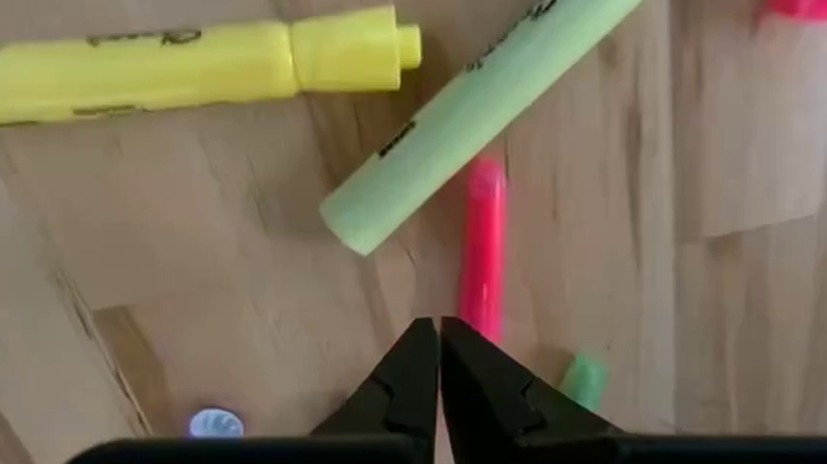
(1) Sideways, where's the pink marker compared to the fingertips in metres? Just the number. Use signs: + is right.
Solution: 0.014
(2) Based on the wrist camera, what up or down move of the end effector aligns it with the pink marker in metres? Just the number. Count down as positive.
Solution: -0.010
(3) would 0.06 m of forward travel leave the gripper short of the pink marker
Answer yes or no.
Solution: no
